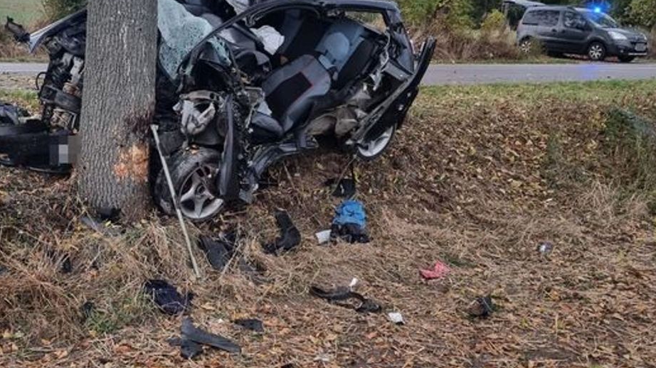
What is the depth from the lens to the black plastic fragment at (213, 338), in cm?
449.2
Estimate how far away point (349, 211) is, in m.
6.770
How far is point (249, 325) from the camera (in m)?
4.789
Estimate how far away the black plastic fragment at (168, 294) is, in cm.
496.5
